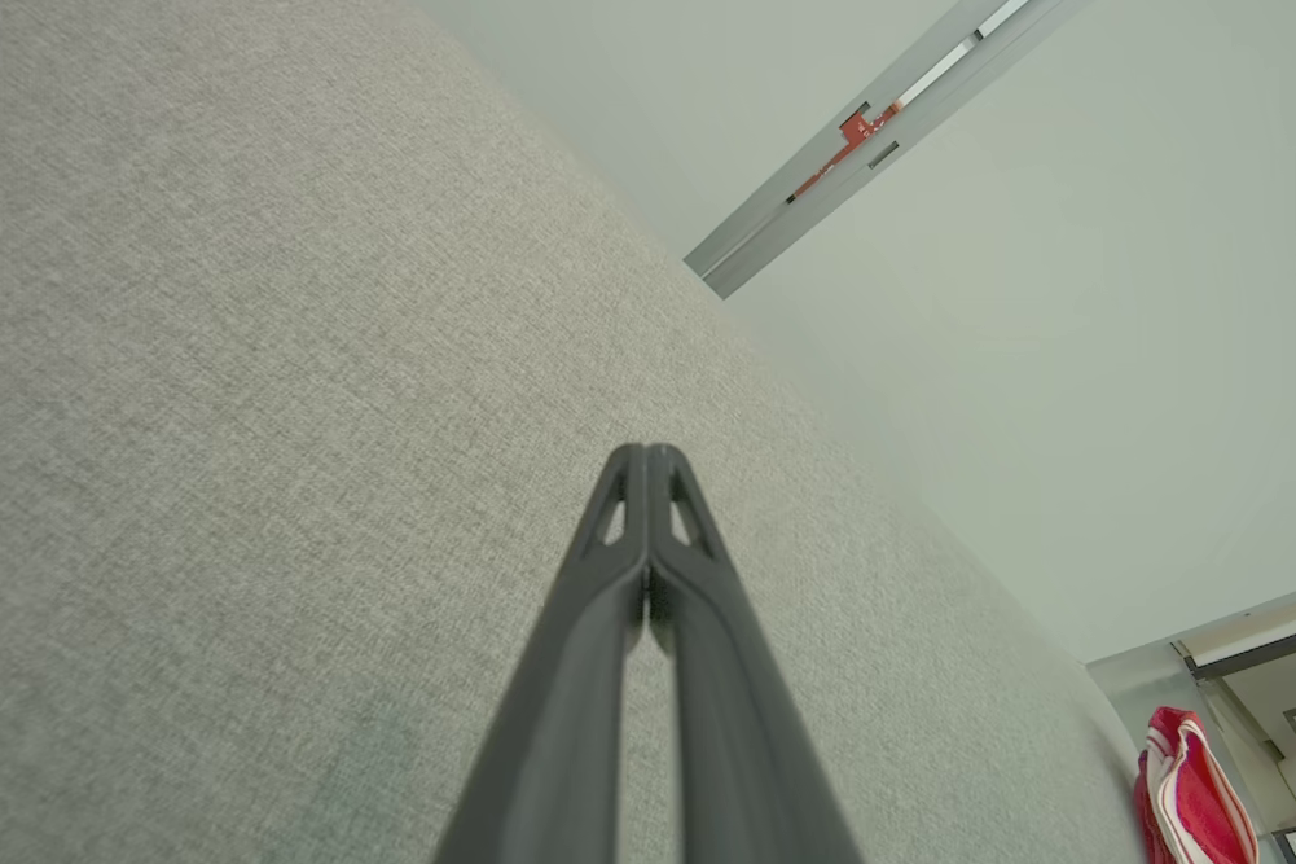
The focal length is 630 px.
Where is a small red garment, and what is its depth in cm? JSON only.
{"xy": [1196, 812], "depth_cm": 43.5}
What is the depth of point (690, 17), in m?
0.617
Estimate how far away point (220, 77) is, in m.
0.219
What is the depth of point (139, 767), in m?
0.117
